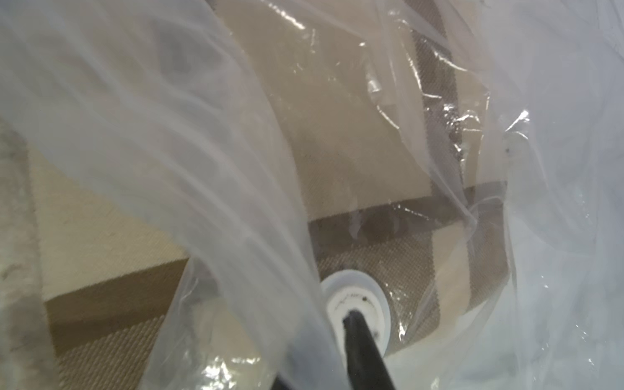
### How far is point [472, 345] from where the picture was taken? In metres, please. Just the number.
0.268

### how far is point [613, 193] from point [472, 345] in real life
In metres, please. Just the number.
0.255

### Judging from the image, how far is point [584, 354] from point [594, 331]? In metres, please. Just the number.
0.027

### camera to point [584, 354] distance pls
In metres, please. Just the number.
0.304

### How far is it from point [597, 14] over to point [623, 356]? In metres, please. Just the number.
0.387

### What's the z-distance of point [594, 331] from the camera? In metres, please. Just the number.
0.308

